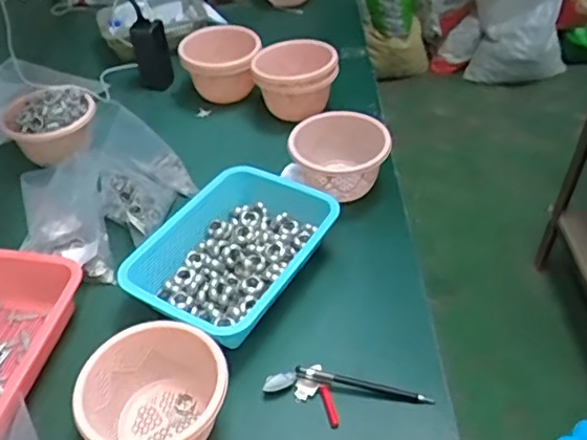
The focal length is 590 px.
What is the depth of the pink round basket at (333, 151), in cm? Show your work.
Opposite edges: (287, 145), (392, 145)
Actual span ~ 16.1 cm
Apparent span = 392 - 287 = 105 px
Distance from the camera = focal length * actual span / apparent span = 590 * 16.1 / 105 = 90.5 cm
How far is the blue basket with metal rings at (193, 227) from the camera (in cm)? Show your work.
Opposite edges: (281, 178), (170, 318)
Actual span ~ 23.5 cm
Apparent span = sqrt((281 - 170)**2 + (318 - 178)**2) = 179 px
Distance from the camera = focal length * actual span / apparent span = 590 * 23.5 / 179 = 77.5 cm
